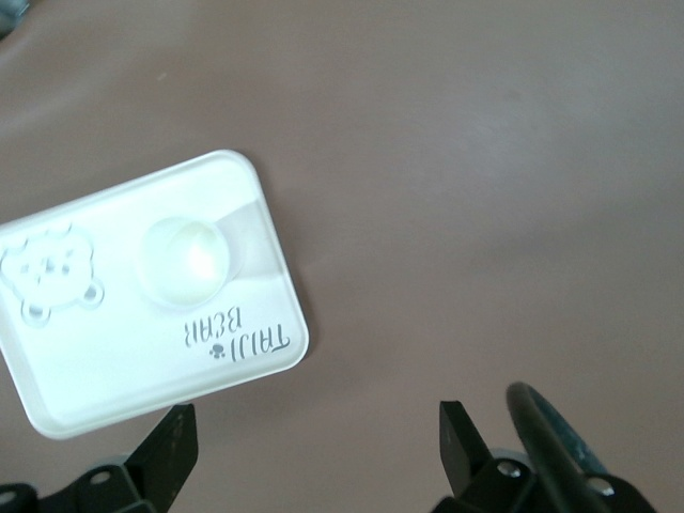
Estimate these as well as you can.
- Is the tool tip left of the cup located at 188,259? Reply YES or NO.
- NO
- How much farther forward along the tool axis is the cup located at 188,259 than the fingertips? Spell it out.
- Twenty-five centimetres
